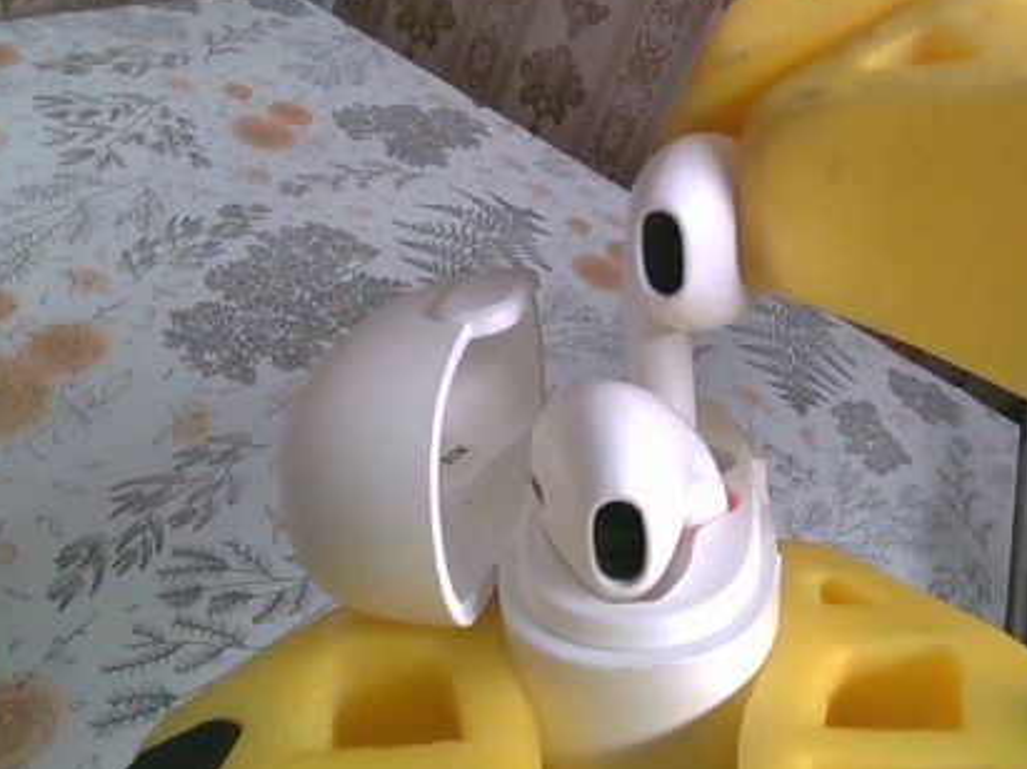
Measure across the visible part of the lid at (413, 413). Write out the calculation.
Physical size ≈ 2.6 cm
Edge pixels: (388, 619), (430, 284)
Apparent size = √((430 - 388)² + (619 - 284)²) = 338 px
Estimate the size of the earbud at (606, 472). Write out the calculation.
Physical size ≈ 1.3 cm
Edge pixels: (545, 411), (678, 544)
Apparent size = √((678 - 545)² + (544 - 411)²) = 188 px
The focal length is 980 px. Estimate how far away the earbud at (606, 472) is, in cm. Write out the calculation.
Distance = focal length · physical size / apparent size = 980 · 1.3 / 188 = 6.8 cm
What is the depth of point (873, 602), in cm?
7.6
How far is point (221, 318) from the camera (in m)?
0.476
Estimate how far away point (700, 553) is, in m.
0.069
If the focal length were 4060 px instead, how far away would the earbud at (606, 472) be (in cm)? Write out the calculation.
Distance = focal length · physical size / apparent size = 4060 · 1.3 / 188 = 28.1 cm
